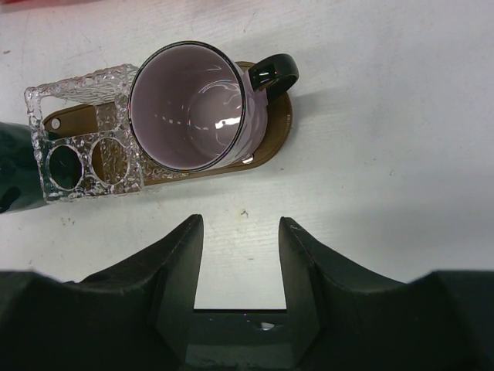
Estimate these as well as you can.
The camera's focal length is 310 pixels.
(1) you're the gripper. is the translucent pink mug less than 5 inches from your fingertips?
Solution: No
